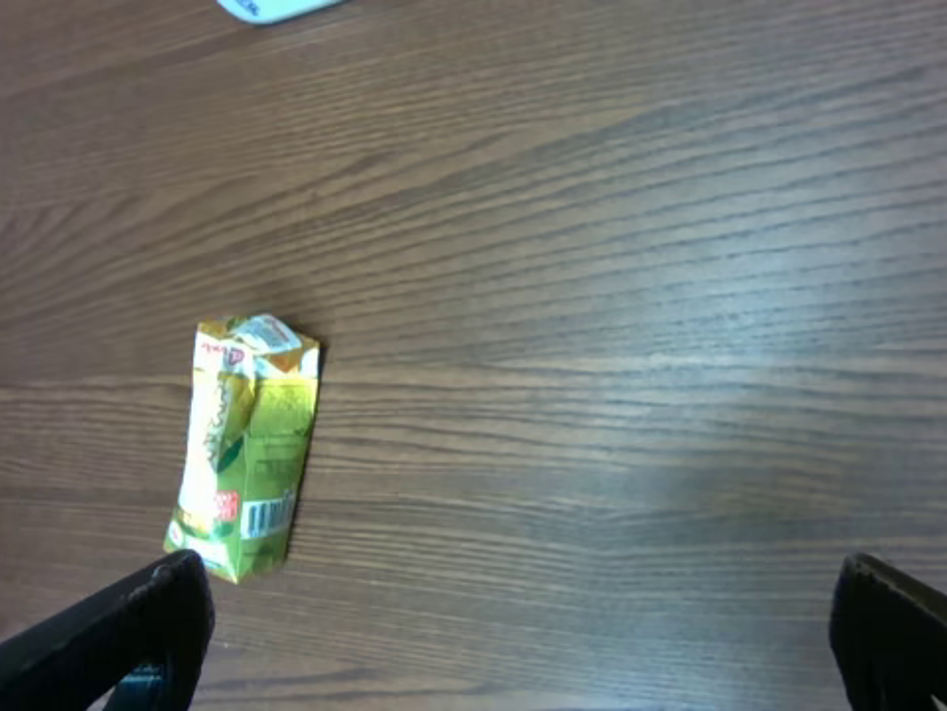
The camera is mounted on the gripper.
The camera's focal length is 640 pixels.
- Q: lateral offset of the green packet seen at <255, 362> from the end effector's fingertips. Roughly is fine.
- Something like 14cm left.
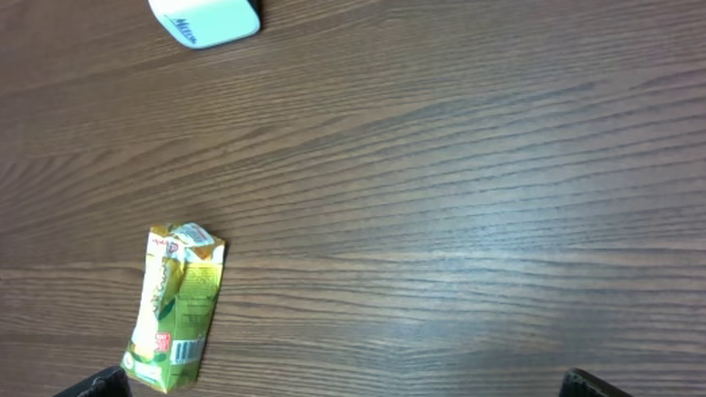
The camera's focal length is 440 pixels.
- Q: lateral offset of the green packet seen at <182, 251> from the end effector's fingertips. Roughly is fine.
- Something like 14cm left.
